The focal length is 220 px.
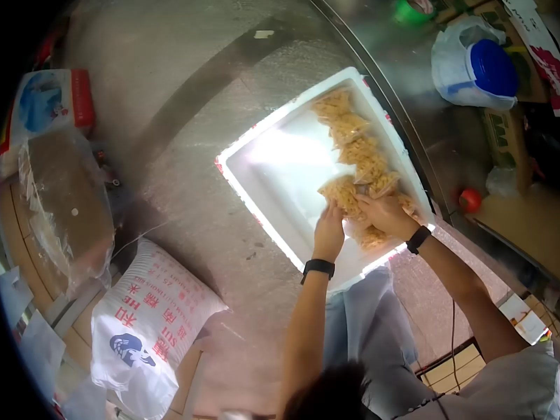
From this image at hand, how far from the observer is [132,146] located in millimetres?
601

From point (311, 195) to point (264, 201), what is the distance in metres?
0.130

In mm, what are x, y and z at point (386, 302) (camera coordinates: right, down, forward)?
(277, 253, 492)

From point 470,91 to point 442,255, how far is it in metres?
0.348

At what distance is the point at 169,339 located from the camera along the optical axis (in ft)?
1.529

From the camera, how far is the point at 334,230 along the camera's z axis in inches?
17.42

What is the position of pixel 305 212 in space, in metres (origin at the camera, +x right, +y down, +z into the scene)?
(0.073, 0.007, 0.611)

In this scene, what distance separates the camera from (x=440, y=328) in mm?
758

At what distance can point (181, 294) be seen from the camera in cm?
57.4

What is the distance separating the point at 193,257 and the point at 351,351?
599 millimetres

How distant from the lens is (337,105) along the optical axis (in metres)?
0.431

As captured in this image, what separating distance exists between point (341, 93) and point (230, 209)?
447mm

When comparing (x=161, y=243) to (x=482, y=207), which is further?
(x=161, y=243)

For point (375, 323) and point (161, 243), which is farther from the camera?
point (161, 243)

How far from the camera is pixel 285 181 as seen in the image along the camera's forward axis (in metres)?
0.585

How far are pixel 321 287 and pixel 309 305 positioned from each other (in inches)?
1.73

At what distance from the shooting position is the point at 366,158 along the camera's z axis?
464mm

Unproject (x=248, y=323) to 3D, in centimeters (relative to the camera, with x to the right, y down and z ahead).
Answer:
(-15.1, 47.3, 82.4)

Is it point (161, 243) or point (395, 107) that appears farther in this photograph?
point (161, 243)

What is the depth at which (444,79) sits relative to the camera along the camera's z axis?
30.0 cm

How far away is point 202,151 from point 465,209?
2.484ft
